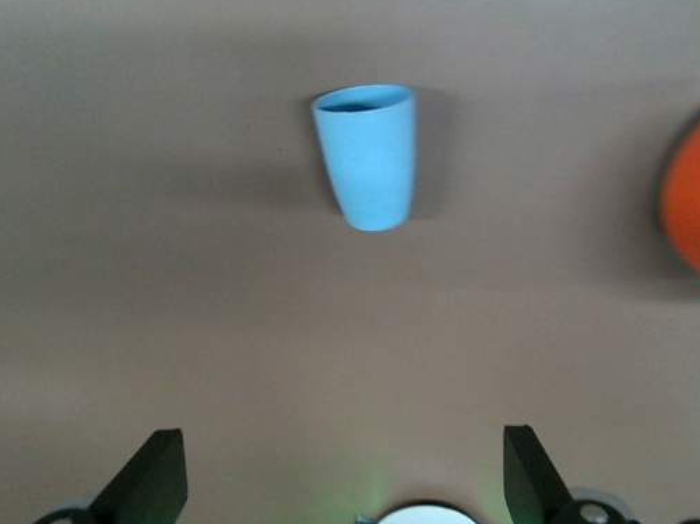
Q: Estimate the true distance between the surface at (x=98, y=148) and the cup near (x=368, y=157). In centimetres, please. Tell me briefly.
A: Going straight from the surface at (x=98, y=148) to the cup near (x=368, y=157) covers 25.6 cm.
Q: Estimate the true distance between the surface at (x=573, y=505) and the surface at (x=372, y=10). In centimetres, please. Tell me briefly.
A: Going straight from the surface at (x=573, y=505) to the surface at (x=372, y=10) covers 39.3 cm.
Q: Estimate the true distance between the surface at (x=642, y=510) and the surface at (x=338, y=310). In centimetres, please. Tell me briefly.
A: Going straight from the surface at (x=642, y=510) to the surface at (x=338, y=310) covers 45.2 cm.
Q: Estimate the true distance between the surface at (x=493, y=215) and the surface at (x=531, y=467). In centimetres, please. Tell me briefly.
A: Going straight from the surface at (x=493, y=215) to the surface at (x=531, y=467) covers 38.2 cm.
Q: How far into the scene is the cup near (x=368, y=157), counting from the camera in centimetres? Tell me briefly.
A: The distance from the camera to the cup near (x=368, y=157) is 41.0 cm.
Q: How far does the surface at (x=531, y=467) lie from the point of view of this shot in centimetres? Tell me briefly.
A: The distance between the lens and the surface at (x=531, y=467) is 12.5 cm.
